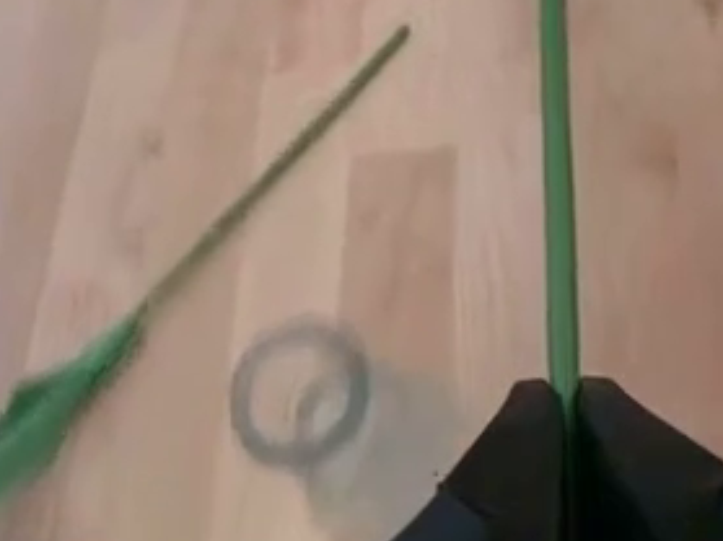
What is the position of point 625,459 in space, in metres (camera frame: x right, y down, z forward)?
(0.025, 0.018, 0.077)

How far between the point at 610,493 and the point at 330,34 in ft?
1.187

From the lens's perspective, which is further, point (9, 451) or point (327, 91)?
point (327, 91)

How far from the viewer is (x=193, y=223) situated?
1.278 feet

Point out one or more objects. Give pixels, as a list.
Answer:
- thin green tulip stem (548, 102)

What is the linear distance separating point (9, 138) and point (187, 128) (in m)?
0.097

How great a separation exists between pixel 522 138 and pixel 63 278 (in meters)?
0.214

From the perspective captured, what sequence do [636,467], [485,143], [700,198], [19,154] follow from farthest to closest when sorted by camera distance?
[19,154]
[485,143]
[700,198]
[636,467]

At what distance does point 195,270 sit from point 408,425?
0.121 m

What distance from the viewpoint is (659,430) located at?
0.084 m

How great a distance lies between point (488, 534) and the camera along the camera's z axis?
65mm

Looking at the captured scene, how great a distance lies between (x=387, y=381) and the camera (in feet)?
1.081

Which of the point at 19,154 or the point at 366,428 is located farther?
the point at 19,154

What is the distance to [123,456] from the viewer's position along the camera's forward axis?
35.2cm

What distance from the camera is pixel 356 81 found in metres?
0.394

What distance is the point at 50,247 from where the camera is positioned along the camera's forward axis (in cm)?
40.8

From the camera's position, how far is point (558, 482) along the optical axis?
0.244 ft

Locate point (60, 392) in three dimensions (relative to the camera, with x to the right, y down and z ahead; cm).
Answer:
(-12.0, 5.0, 36.0)
